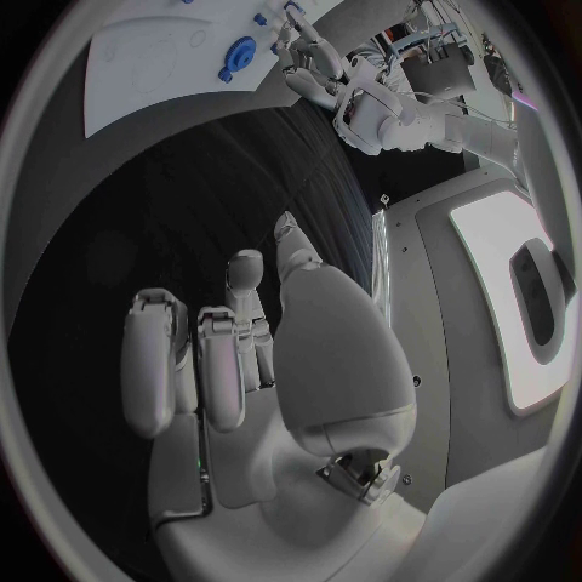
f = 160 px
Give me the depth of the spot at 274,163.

The distance from the camera to the spot at 274,163 comes out to 83.2 cm.

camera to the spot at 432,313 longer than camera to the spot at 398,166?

No.

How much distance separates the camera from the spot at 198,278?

The z-distance from the camera to the spot at 198,278 is 45.7 cm.

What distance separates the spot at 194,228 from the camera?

In camera coordinates, the spot at 194,228 has a depth of 46.7 cm.

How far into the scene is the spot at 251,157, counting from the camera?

The spot at 251,157 has a depth from the camera of 70.6 cm.

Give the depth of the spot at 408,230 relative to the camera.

The camera sees the spot at 408,230 at a depth of 190.9 cm.

